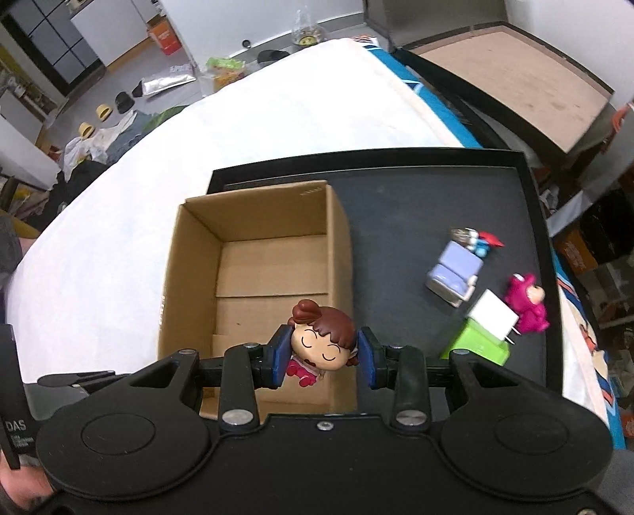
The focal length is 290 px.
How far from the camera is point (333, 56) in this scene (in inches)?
17.89

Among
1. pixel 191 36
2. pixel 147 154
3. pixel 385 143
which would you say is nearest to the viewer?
pixel 385 143

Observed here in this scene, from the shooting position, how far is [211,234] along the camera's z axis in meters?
0.33

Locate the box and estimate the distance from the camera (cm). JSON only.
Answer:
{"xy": [257, 277], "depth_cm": 33.1}

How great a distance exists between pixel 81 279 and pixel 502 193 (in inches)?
26.88

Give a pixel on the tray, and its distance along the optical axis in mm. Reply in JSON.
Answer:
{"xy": [396, 197], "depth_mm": 343}

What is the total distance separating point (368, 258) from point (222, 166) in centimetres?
26.5

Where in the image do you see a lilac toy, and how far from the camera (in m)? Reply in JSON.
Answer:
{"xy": [454, 277], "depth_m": 0.262}

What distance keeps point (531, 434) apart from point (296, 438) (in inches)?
1.94

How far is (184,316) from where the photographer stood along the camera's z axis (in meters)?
0.27

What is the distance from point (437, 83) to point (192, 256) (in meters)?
0.49

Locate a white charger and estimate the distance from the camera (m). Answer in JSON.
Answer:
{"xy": [493, 318], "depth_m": 0.263}

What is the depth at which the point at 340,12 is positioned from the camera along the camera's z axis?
1128 millimetres

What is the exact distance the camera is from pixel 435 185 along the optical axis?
1.110ft

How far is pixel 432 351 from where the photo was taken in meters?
0.28

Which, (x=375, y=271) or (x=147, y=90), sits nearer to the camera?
(x=375, y=271)

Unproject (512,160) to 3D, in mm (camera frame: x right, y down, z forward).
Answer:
(244, -133, 313)

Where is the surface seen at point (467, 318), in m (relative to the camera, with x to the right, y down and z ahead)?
(0.146, 0.057, 0.274)

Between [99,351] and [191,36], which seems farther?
[191,36]

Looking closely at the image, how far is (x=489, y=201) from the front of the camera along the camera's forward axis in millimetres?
319

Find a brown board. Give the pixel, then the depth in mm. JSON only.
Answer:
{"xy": [514, 71], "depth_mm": 422}

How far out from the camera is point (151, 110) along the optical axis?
1.23 metres

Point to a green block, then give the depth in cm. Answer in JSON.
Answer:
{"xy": [480, 344], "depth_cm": 23.3}
